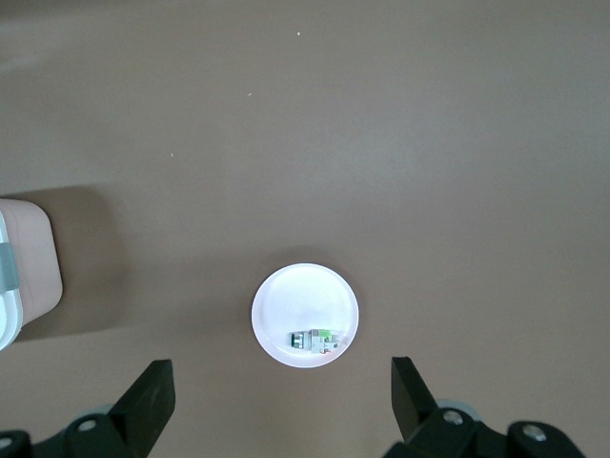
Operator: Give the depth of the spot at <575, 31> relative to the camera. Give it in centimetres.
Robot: Roughly 61.1 cm from the viewpoint.
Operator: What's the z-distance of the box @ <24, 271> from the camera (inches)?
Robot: Close to 21.0 in.
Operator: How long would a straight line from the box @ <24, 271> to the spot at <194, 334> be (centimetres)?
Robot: My estimate is 27.6 cm.
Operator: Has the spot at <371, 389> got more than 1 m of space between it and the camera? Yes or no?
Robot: No.
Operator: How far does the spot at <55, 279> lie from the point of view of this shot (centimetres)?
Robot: I'd say 61.8 cm.
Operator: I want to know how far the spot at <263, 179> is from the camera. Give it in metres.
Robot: I'd say 0.633 m.
